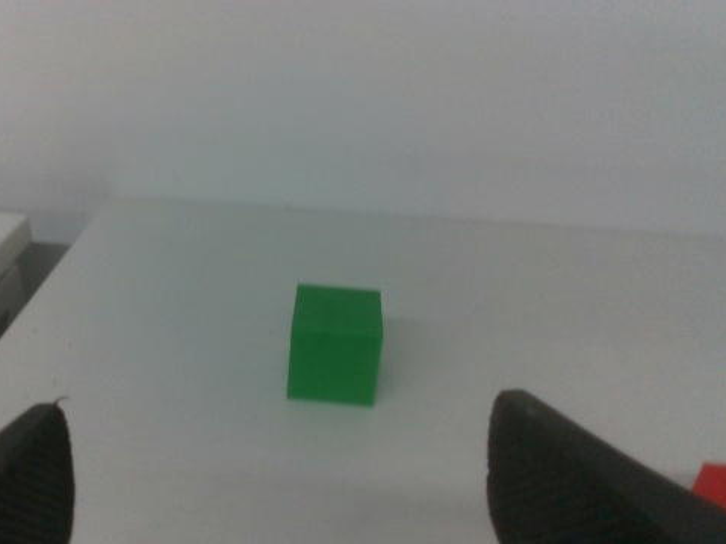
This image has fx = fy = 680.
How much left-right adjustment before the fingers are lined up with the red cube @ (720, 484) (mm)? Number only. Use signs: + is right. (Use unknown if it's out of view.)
180
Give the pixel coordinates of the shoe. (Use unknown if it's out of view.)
unknown
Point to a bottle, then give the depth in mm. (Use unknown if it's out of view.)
unknown
